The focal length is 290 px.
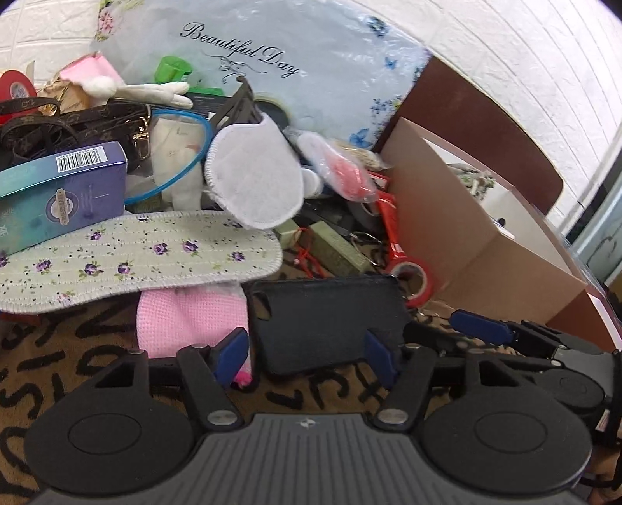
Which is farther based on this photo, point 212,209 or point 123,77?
point 123,77

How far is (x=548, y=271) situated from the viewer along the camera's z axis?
0.767ft

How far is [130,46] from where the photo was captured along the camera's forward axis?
0.257 meters

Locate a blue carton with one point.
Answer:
[58,194]

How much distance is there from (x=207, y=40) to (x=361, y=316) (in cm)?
38.2

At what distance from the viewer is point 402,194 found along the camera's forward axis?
1.112 ft

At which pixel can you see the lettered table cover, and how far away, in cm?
(311, 396), 16.2 cm

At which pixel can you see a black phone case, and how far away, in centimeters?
[322, 323], 19.9 centimeters

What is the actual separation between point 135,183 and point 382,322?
20.6 cm

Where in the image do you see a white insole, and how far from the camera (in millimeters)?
(252,175), 166 millimeters

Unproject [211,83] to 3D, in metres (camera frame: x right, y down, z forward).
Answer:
(-0.130, -0.247, 0.325)

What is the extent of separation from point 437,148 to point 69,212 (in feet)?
1.564

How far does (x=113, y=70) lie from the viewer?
226 mm

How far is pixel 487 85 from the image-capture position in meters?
0.368

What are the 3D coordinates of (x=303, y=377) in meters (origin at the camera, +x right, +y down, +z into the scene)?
(-0.002, 0.070, 0.170)

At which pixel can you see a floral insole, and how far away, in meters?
[135, 256], 0.134 meters

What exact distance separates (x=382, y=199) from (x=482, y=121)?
274 mm

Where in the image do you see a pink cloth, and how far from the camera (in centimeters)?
[186,323], 14.2 centimeters

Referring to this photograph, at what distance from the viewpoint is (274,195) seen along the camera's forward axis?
17.7 centimetres

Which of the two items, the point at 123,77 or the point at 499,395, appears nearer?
the point at 499,395

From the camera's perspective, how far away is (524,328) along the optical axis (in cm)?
16.9

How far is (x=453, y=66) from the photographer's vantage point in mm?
349

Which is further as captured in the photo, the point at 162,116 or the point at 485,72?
the point at 485,72
